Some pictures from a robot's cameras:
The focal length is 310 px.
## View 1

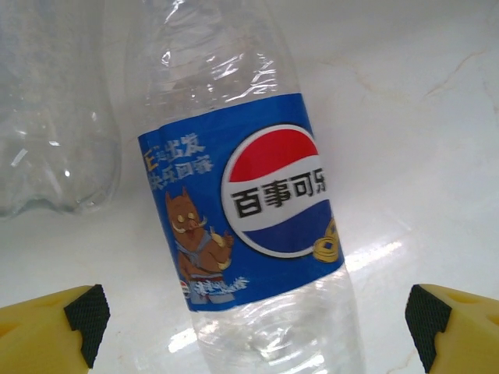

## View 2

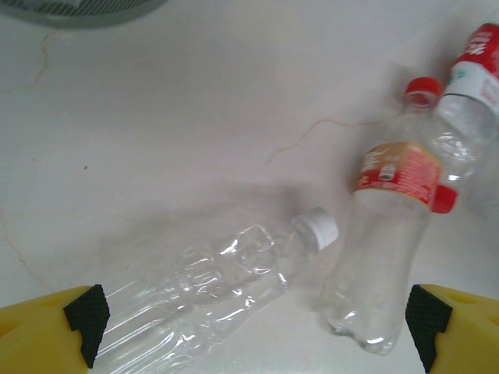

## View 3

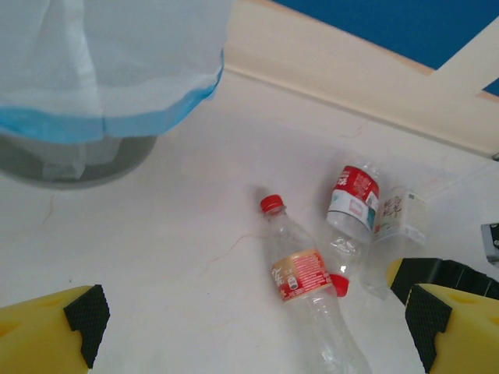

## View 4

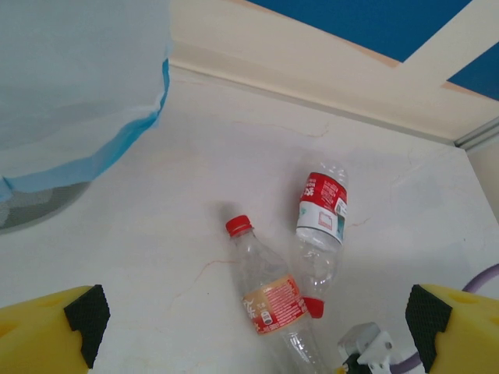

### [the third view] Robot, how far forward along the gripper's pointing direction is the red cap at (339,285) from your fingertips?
Something like 22.1 centimetres.

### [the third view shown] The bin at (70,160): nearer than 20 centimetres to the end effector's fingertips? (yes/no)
no

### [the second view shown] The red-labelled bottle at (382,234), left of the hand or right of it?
I'd say right.

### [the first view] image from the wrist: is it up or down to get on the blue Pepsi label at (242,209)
Looks like up.

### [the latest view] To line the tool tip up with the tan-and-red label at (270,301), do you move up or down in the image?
Down from the camera's view.

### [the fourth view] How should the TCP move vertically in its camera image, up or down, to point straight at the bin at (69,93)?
Shift up, then it points at the bin at (69,93).

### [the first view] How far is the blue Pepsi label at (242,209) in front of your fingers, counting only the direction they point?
Roughly 3.5 centimetres.

